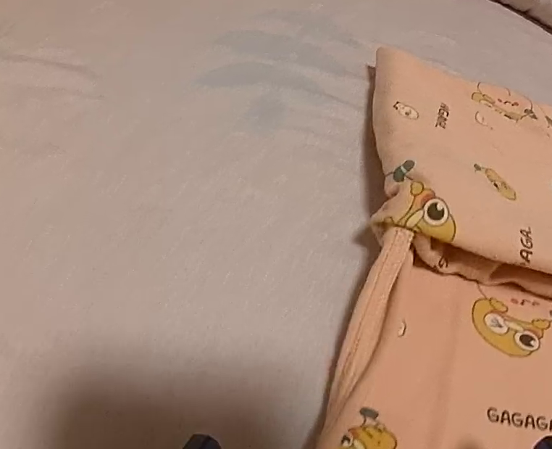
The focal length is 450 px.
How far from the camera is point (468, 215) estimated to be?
0.161 metres

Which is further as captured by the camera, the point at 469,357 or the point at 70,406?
the point at 469,357

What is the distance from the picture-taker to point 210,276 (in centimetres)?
15.2

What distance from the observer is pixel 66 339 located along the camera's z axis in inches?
5.17

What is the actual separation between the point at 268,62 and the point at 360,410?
197mm

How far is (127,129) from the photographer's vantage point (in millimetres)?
198

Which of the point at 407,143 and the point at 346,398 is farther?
the point at 407,143

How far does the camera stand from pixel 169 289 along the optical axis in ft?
0.483

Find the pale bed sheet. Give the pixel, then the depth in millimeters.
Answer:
[55, 211], 164 millimeters

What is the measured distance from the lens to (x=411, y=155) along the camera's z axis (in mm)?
182

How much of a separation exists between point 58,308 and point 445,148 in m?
0.172

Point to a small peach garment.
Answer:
(526, 371)

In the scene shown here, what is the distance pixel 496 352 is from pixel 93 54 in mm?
264

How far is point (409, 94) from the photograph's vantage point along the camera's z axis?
0.220 m

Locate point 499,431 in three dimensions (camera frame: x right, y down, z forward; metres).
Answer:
(0.073, 0.067, 0.122)

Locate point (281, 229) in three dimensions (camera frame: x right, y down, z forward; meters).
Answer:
(0.002, 0.002, 0.168)

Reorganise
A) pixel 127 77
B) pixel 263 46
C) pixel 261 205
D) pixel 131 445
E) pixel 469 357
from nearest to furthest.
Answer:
pixel 131 445 → pixel 469 357 → pixel 261 205 → pixel 127 77 → pixel 263 46

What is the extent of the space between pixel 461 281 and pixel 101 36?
0.843 ft

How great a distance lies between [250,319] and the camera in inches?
5.62
